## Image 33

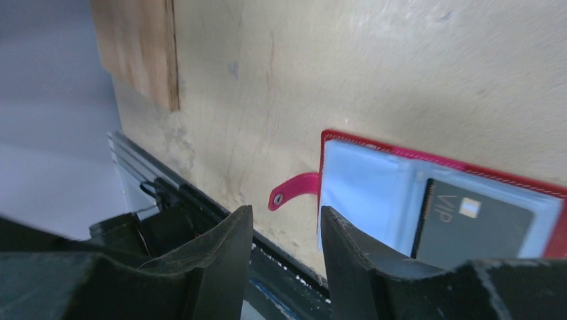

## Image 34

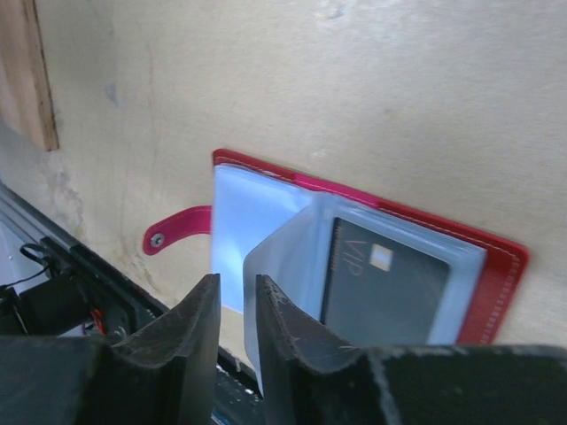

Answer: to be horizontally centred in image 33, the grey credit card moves left.
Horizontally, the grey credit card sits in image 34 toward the right.
